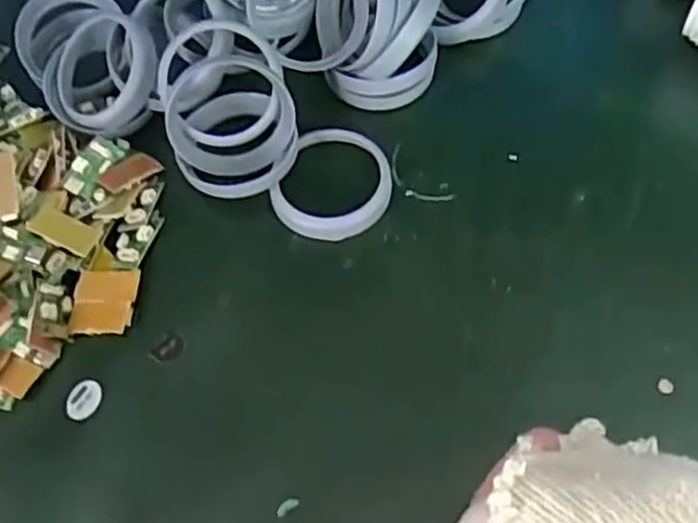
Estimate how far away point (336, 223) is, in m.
0.356
